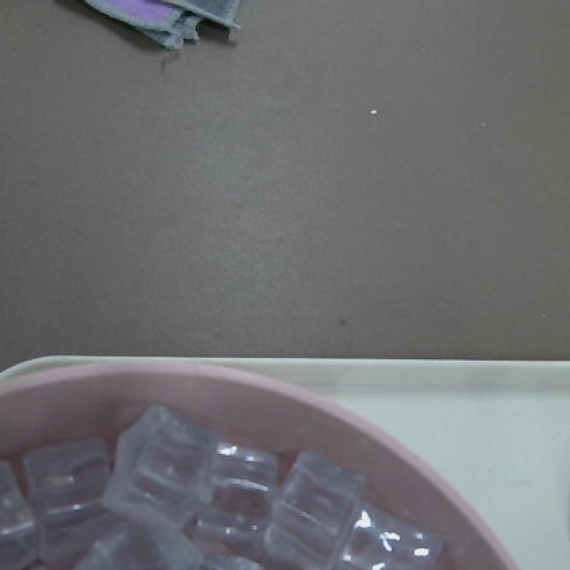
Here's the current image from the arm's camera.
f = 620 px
lens-to-bowl located at x=6, y=419 distance	0.151 metres
width of the ice located at x=158, y=486 in scene	0.025 metres
Euclidean the bowl located at x=6, y=419–the ice located at x=158, y=486	0.041 metres
the ice located at x=158, y=486 distance to camera	0.160 metres
